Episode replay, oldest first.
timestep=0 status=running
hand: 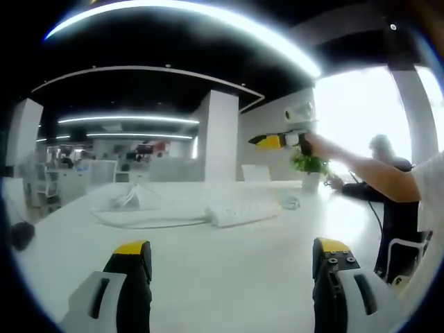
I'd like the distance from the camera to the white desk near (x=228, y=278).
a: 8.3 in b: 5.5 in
b
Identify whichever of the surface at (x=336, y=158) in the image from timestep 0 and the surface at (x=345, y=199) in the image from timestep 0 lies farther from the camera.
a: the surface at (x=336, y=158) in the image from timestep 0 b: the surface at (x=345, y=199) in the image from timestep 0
b
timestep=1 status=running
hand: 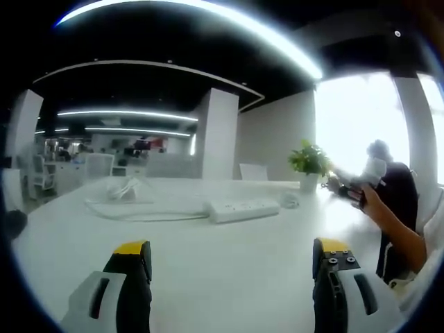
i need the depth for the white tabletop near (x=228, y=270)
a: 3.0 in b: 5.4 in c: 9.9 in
b
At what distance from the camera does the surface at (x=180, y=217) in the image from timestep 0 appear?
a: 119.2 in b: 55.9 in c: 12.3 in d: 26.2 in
c
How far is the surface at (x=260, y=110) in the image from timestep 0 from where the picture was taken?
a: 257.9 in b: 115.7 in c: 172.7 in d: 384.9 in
b
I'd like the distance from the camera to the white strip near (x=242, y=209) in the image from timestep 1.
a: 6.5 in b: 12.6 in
b
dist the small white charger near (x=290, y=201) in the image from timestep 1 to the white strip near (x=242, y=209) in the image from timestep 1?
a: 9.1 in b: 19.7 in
a
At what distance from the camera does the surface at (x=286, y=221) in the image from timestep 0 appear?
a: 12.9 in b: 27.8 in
a
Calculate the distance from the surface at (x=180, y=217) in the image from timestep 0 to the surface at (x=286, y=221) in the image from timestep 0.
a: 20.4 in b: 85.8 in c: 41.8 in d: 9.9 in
d
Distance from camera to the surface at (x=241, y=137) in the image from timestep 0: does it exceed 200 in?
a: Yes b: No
b
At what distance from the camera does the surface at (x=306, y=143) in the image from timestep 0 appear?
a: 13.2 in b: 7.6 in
a
